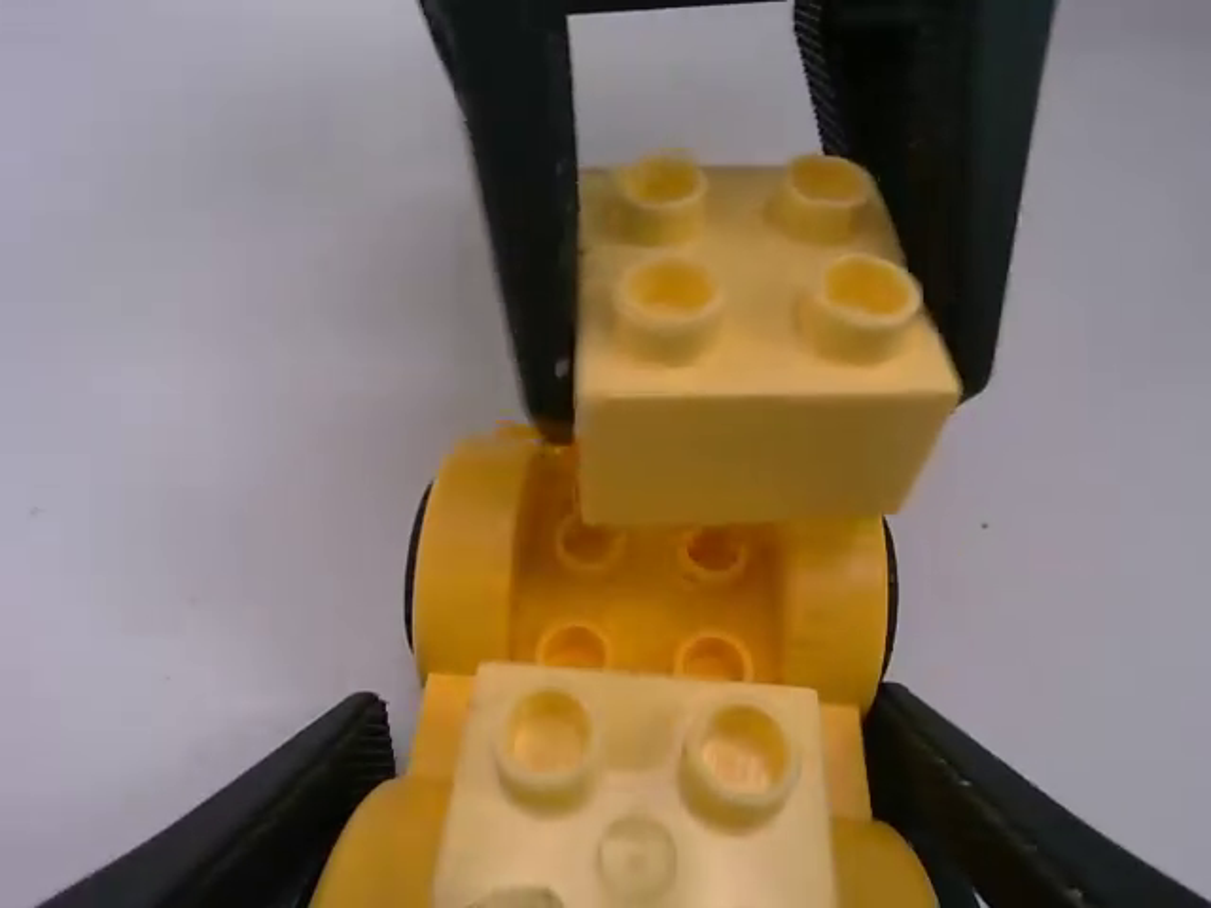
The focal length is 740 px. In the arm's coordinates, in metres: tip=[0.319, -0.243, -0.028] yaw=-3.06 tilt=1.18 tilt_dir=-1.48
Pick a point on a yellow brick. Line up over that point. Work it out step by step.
Yellow brick: pixel (634, 833)
Spot straight below the gripper: (625, 729)
Gap right in the picture ≈ 0.001 m
Gap up in the picture ≈ -0.020 m
Picture right, in the arm's axes = (cos(yaw), sin(yaw)) = (cos(-3.06), sin(-3.06)) = (-0.997, -0.082)
Picture up, in the arm's axes = (-sin(yaw), cos(yaw)) = (0.082, -0.997)
Move = gap right × picture right + gap up × picture up = 0.001 × (-0.997, -0.082) + (-0.020) × (0.082, -0.997) = (-0.003, 0.020) m
New position = tip + move = (0.319, -0.243) + (-0.003, 0.020) = (0.316, -0.223) m
Length of the move = √((-0.003)² + 0.020²) = 0.02022 m
Already lined up (within 0.02 m)? 0.02022 ≥ 0.02, so no
